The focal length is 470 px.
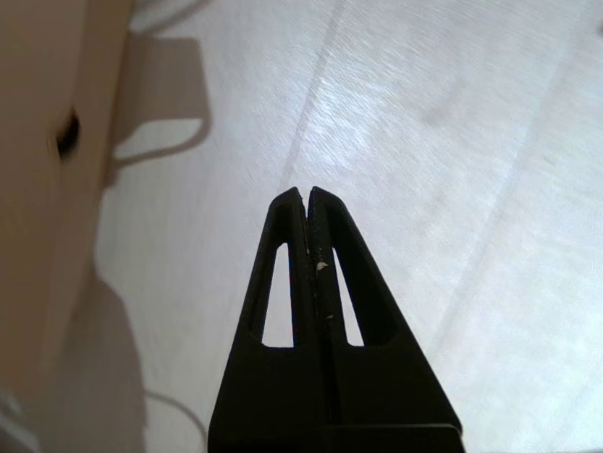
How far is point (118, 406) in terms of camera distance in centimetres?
46.2

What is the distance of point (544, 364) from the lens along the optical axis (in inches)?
20.20

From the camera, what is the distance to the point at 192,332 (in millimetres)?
444

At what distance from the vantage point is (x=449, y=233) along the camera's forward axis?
1.456 ft

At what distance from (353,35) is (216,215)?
0.610 ft

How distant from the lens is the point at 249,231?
16.34 inches

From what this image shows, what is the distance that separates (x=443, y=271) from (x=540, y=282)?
101mm

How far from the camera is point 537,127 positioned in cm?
42.0

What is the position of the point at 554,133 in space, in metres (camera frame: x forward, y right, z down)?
(0.424, 0.221, -0.082)

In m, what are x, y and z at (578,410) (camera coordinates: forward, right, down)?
(0.543, 0.307, 0.205)

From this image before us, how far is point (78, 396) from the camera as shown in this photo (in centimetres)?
45.2

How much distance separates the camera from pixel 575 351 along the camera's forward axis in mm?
511

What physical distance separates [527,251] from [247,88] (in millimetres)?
305

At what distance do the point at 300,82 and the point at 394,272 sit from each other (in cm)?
19.7

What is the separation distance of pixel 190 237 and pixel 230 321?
0.094 metres

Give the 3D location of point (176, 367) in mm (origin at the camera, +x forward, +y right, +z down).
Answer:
(456, -125, 140)

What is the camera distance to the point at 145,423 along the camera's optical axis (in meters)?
0.475

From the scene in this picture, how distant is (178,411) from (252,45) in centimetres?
36.4
